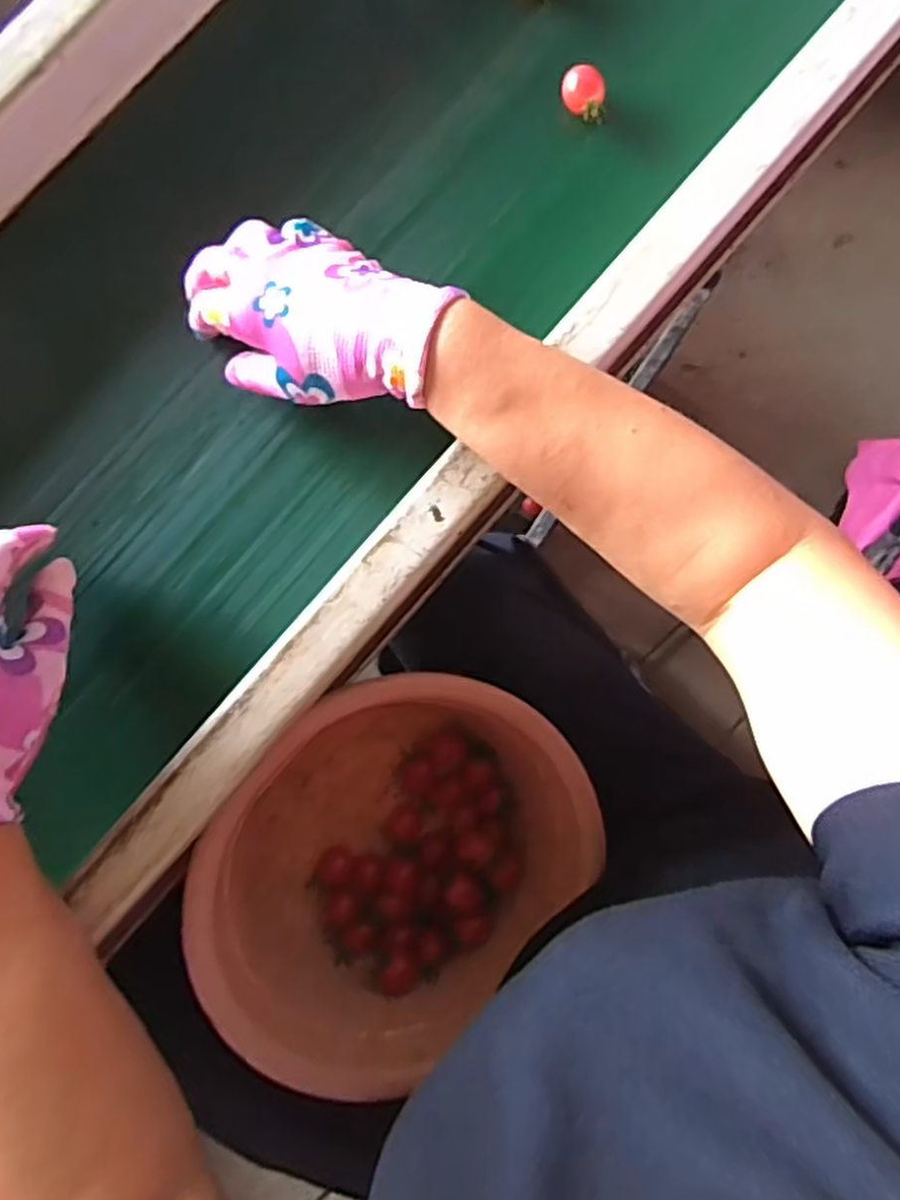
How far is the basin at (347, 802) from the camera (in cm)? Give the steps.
Edge pixels: (526, 704), (228, 1046)
Physical span ≈ 31.8 cm
Span in the image = √((526 − 228)² + (1046 − 704)²) = 454 px
Focal length ≈ 770 px
Depth = focal length × physical span / span in the image = 770 × 31.8 / 454 = 53.9 cm
